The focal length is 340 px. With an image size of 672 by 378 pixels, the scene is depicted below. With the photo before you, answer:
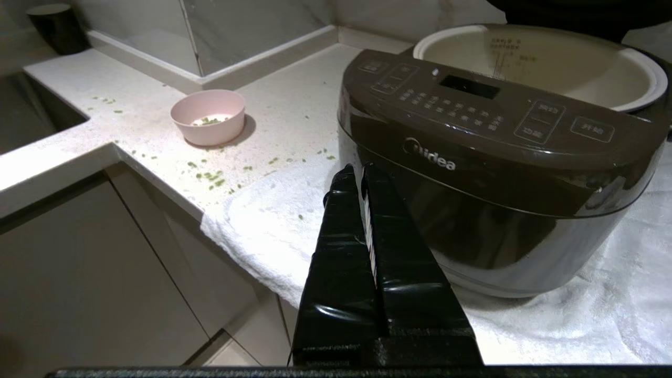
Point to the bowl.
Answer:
(208, 117)

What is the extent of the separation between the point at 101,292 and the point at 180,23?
1.791 ft

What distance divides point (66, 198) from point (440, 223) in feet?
1.967

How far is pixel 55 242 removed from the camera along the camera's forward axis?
0.565 m

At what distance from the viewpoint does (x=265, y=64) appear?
2.334ft

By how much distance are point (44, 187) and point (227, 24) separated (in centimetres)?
40.4

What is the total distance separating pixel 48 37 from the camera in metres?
0.788

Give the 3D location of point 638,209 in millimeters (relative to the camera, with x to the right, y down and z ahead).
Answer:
(362, 19, 398)

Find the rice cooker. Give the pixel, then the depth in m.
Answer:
(499, 157), 0.204 m

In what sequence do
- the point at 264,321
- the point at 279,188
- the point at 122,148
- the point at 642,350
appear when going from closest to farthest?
1. the point at 642,350
2. the point at 279,188
3. the point at 122,148
4. the point at 264,321

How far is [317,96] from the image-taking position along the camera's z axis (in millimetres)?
652

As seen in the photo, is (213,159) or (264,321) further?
(264,321)

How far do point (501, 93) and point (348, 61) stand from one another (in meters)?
0.593

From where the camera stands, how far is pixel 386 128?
247mm

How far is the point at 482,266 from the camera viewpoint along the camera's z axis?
0.270 meters

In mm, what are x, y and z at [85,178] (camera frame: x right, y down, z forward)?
(-421, -25, 563)

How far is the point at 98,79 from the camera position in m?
0.726

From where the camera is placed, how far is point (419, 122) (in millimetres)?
233

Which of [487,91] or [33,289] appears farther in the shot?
[33,289]
